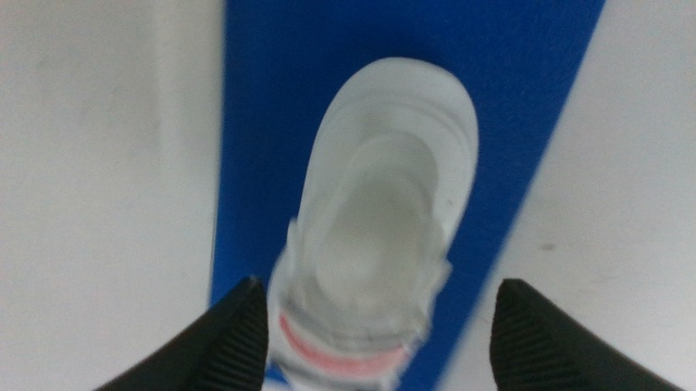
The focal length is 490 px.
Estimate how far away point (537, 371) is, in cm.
9.2
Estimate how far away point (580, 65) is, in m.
0.14
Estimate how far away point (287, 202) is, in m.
0.17
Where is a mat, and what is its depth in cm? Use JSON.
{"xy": [511, 98], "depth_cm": 14.7}
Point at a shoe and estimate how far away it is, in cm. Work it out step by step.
Location: (374, 261)
Endpoints: (300, 206), (446, 252)
Span in the image = sqrt((446 - 300)^2 + (252 - 206)^2) = 153 px
Actual span: about 5.3 cm
Depth = focal length * actual span / span in the image = 490 * 5.3 / 153 = 17.0 cm
